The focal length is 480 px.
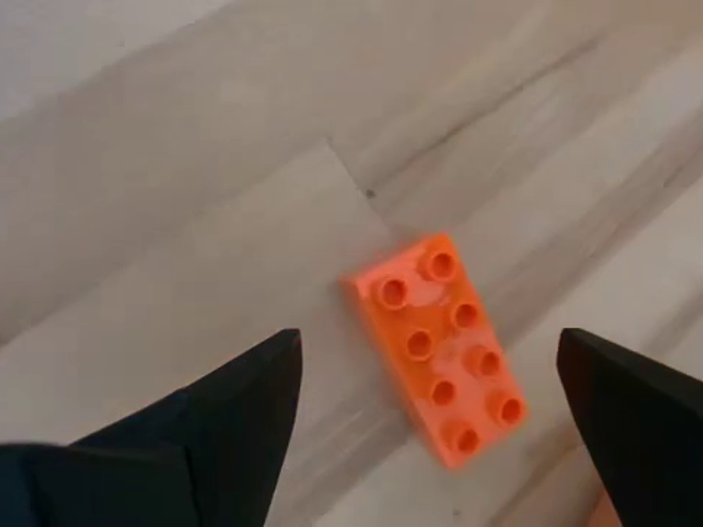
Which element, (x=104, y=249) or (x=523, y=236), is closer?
(x=104, y=249)

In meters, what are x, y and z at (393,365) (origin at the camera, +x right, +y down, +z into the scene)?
(0.012, 0.029, 0.135)

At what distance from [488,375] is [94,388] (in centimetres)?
11.2

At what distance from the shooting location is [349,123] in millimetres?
154

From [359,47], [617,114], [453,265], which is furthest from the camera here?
[617,114]

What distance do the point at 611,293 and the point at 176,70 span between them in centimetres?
17.1

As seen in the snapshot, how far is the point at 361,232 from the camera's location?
0.506ft

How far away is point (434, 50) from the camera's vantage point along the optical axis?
6.38 inches

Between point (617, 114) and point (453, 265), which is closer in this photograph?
point (453, 265)

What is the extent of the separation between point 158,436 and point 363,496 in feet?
0.357

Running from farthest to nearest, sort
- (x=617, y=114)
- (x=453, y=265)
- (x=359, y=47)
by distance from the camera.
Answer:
(x=617, y=114)
(x=359, y=47)
(x=453, y=265)

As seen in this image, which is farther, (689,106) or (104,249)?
(689,106)

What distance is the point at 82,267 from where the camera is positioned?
135mm

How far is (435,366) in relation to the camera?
0.136 m

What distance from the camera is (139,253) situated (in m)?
0.139

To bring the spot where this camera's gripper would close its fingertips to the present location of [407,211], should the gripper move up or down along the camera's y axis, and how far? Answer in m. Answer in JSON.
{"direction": "up", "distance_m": 0.036}

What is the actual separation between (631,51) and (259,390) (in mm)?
198

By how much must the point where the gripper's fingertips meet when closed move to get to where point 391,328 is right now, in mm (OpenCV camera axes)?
(-7, 0, 25)

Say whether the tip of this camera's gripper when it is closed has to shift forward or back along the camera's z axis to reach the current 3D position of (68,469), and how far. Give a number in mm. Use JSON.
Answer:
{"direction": "back", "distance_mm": 68}

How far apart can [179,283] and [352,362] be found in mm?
58

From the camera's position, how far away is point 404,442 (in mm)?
155

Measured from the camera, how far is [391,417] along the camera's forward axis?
154 mm

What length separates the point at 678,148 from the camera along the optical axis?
0.616ft

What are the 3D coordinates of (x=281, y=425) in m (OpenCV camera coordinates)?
(-0.013, 0.031, 0.092)

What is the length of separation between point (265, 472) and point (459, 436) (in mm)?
71

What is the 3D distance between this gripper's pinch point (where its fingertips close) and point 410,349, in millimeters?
25

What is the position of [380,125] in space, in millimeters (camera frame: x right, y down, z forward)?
(10, -46, 156)
